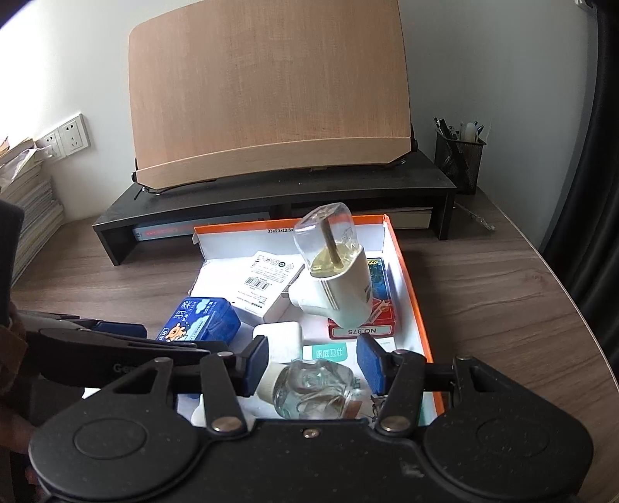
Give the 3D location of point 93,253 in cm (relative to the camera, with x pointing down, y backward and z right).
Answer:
(-3.1, -41.5, -39.5)

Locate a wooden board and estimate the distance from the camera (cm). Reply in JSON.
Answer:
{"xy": [271, 105], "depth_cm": 32.1}

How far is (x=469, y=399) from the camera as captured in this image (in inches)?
2.36

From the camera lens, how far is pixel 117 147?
458mm

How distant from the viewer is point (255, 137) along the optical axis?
1.117 feet

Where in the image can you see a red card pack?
[367,327]

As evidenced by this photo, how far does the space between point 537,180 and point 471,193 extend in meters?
0.270

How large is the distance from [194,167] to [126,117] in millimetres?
273

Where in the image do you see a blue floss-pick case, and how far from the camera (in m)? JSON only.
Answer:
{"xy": [201, 317], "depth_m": 0.236}

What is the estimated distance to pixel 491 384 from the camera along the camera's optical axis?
0.229 feet

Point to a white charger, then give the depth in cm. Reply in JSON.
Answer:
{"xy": [279, 337], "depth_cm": 22.5}

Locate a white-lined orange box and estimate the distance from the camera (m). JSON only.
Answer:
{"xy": [404, 293], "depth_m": 0.235}

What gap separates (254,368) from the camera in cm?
10.4

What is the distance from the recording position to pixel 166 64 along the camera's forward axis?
0.286 meters

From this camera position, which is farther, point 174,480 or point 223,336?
point 223,336

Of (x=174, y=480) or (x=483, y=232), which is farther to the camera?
(x=483, y=232)

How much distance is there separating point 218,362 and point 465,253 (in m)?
0.332

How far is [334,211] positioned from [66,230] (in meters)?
0.699

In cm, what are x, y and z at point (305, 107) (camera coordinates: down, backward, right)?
(-20.5, -32.2, -0.7)

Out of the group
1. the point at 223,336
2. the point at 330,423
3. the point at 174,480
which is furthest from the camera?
the point at 223,336

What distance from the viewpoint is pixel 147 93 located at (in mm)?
305

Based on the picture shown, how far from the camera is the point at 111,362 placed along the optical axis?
10.8 cm

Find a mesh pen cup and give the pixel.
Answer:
(460, 159)
